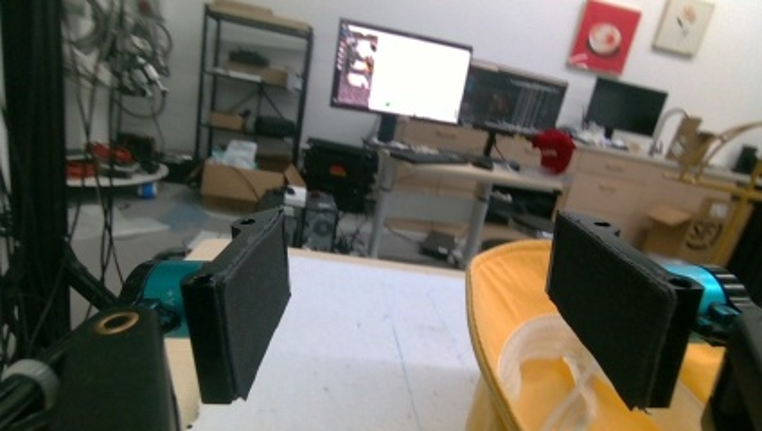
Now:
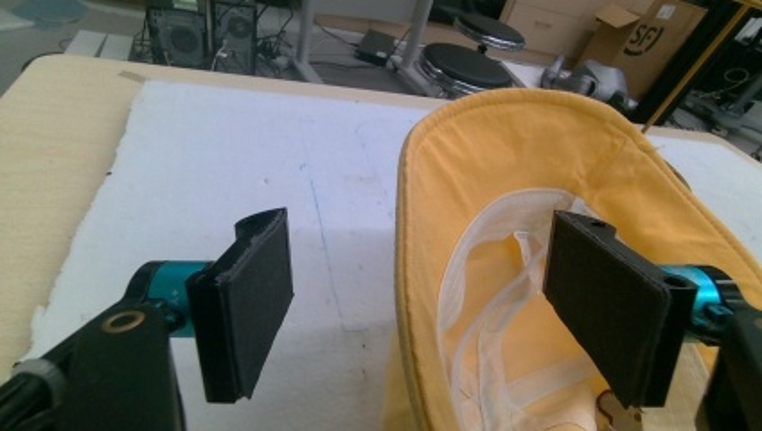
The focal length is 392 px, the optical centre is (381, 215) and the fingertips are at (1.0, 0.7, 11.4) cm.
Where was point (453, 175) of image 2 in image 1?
[503, 291]
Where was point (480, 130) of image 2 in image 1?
[520, 266]
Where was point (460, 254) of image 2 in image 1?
[513, 347]
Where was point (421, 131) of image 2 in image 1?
[478, 260]
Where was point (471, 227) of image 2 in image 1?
[520, 329]
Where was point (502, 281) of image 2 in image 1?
[557, 401]
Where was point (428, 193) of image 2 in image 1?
[485, 295]
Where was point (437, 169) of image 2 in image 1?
[491, 285]
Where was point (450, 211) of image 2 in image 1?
[502, 313]
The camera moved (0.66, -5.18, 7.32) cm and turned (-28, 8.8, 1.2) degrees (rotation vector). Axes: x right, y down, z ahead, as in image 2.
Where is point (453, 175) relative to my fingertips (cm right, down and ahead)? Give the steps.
In image 1: (503, 291)
Lens distortion: small
Corrected for the turn = (503, 291) rotated by (28, -8.8, -1.2) degrees = (440, 93)
Parallax in y = 93 - 175 = -82 px
Pixels from centre = 93 - 215 = -122 px
Depth = (focal length * move down - pixels from centre * move ahead) / parallax = (392 * (-5.18) - (-122) * 7.32) / (-82) = (-2030.56 - (-893.04)) / (-82) = -1137.52 / (-82) = 13.9 cm
Right of the camera = (x - centre x) * depth / focal length = (453 - 381) * 13.9 / 392 = 2.6 cm
Down from the camera = (y - centre y) * depth / focal length = (175 - 215) * 13.9 / 392 = -1.4 cm
Offset = (right, down, depth) - fingertips = (2.6, -1.4, 13.9) - (1.0, 0.7, 11.4) = (1.6, -2.1, 2.5) cm
Between the fingers? no
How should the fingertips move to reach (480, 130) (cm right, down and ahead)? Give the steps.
In image 1: (520, 266)
Lens distortion: small
Corrected for the turn = (520, 266) rotated by (28, -8.8, -1.2) degrees = (459, 67)
Parallax in y = 67 - 130 = -63 px
Pixels from centre = 67 - 215 = -148 px
Depth = (focal length * move down - pixels from centre * move ahead) / parallax = (392 * (-5.18) - (-148) * 7.32) / (-63) = (-2030.56 - (-1083.36)) / (-63) = -947.2 / (-63) = 15.0 cm
Right of the camera = (x - centre x) * depth / focal length = (480 - 381) * 15.0 / 392 = 3.8 cm
Down from the camera = (y - centre y) * depth / focal length = (130 - 215) * 15.0 / 392 = -3.3 cm
Offset = (right, down, depth) - fingertips = (3.8, -3.3, 15.0) - (1.0, 0.7, 11.4) = (2.8, -4.0, 3.6) cm
Between the fingers? no
